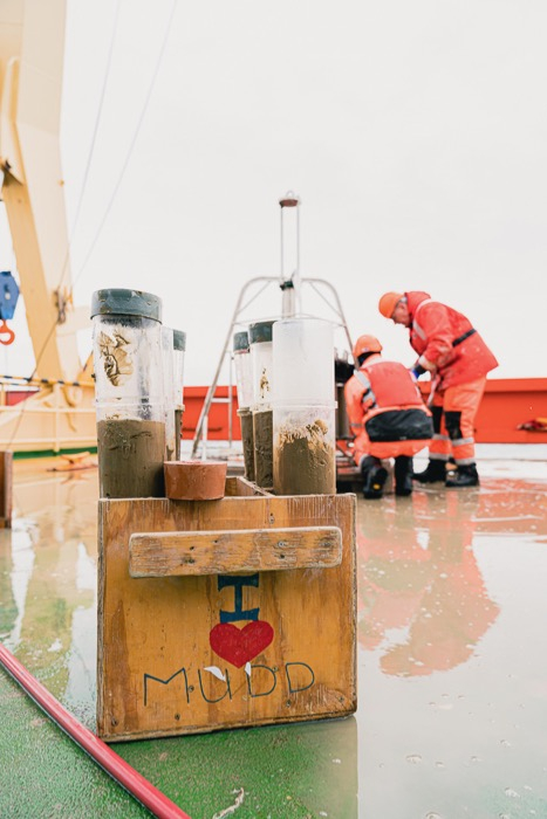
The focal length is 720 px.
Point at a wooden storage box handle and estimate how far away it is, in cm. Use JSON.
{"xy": [232, 550], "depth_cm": 98.6}
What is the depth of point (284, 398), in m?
1.13
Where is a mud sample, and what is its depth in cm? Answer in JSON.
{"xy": [130, 458], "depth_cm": 105.9}
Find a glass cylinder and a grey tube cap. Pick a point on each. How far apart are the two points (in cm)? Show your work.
Glass cylinder: at (129, 392), depth ≈ 105.7 cm
Grey tube cap: at (125, 303), depth ≈ 103.8 cm
Gap across the image ≈ 12.7 cm
Depth gap = 105.7 − 103.8 = 1.9 cm
Straight-line distance = √(gap across the image² + depth gap²) = √(12.7² + 1.9²) = 12.8 cm
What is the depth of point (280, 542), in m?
1.00
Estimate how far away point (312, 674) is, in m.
1.06
